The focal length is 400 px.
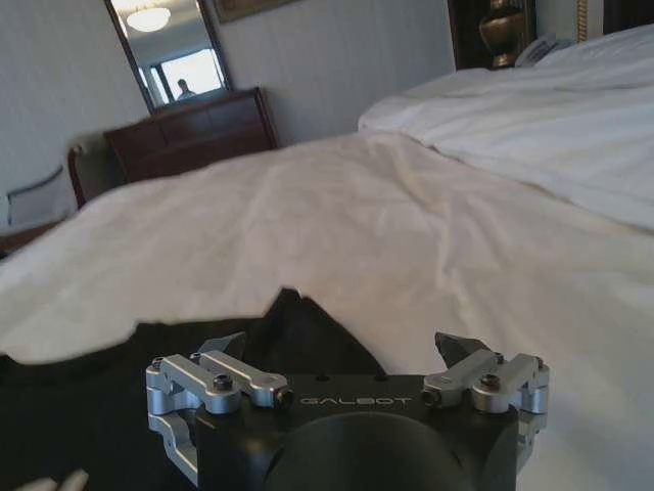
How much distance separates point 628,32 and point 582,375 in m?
1.473

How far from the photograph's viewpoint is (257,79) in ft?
10.337

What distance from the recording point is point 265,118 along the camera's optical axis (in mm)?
2837

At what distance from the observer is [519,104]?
0.569 meters

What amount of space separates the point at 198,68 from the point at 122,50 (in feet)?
1.883

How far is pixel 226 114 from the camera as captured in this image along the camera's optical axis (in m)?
2.801

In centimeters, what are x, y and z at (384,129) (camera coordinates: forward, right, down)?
(115.9, 18.1, -34.5)

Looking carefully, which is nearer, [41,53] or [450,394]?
[450,394]

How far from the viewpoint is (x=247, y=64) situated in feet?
10.198

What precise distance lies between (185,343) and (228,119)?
2.675 meters

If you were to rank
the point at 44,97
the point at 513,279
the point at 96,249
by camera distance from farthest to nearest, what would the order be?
the point at 44,97 > the point at 96,249 > the point at 513,279

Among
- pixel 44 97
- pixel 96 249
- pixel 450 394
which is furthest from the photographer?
pixel 44 97

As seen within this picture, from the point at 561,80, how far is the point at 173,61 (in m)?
3.068

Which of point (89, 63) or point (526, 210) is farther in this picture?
point (89, 63)

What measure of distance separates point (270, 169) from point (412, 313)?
800mm

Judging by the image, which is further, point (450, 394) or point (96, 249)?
point (96, 249)

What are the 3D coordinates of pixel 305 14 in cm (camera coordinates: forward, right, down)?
(300.5, -12.9, -176.4)

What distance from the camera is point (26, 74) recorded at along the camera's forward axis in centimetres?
301.8

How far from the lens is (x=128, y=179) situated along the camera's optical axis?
293.0cm

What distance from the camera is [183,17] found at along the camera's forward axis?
2938mm

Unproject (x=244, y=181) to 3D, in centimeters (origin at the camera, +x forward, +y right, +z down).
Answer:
(99.3, -19.2, -16.6)

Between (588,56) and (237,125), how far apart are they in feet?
7.139

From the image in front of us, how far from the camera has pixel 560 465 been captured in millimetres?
186
